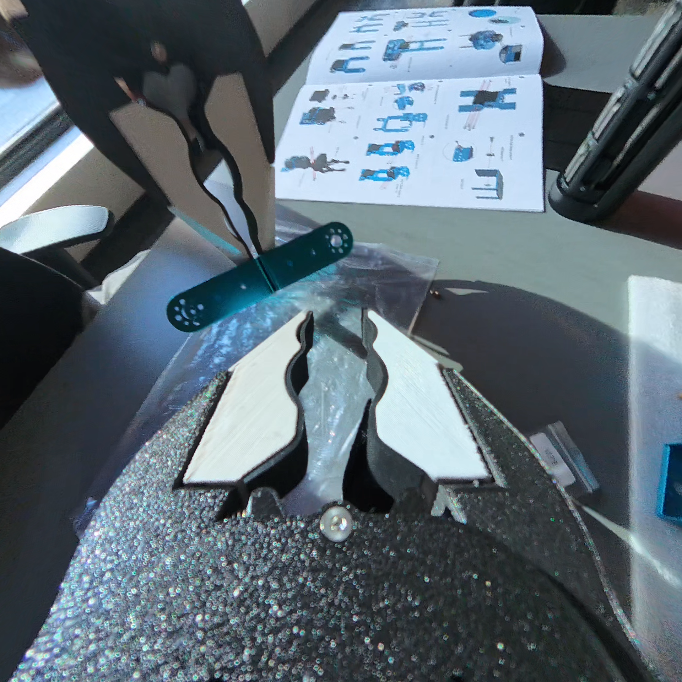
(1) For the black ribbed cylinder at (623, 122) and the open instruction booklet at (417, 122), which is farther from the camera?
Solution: the open instruction booklet
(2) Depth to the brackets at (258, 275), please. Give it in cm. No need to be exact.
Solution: 18 cm
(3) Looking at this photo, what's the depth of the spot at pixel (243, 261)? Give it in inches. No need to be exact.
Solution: 7 in
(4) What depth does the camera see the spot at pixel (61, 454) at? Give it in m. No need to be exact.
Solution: 0.23 m
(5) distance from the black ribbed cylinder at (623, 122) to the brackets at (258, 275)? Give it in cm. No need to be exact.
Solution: 26 cm
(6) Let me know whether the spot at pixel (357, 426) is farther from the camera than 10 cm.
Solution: yes
